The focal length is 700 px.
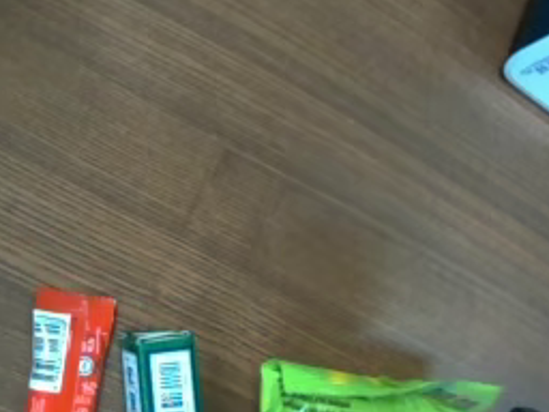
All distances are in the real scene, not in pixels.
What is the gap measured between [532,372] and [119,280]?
24.8cm

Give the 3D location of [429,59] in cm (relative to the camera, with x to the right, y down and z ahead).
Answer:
(8.4, -8.2, 40.7)

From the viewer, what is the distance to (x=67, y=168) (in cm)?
29.9

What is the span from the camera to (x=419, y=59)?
403 millimetres

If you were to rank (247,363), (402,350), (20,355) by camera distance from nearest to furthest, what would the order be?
(20,355) < (247,363) < (402,350)

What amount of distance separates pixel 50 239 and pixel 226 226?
0.279 feet

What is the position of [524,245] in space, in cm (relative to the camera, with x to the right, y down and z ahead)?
(13.9, 2.3, 42.7)

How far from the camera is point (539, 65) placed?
0.414m

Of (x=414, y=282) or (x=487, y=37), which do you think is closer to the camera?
(x=414, y=282)

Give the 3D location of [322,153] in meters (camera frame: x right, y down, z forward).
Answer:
(0.023, -0.027, 0.366)

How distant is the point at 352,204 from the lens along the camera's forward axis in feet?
1.220

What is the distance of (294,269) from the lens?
0.351 meters

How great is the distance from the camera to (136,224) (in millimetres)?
312

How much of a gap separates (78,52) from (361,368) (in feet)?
0.685

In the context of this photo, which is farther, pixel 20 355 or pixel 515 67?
pixel 515 67

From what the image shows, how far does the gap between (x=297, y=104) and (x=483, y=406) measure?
18.9 centimetres

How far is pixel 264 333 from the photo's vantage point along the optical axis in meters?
0.340

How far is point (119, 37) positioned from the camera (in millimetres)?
317

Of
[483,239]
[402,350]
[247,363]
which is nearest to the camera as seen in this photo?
[247,363]

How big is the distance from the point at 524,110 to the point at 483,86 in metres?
0.032

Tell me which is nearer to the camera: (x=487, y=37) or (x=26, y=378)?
(x=26, y=378)

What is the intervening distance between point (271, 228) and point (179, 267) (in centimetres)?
5.2

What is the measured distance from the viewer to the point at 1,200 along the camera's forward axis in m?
0.283
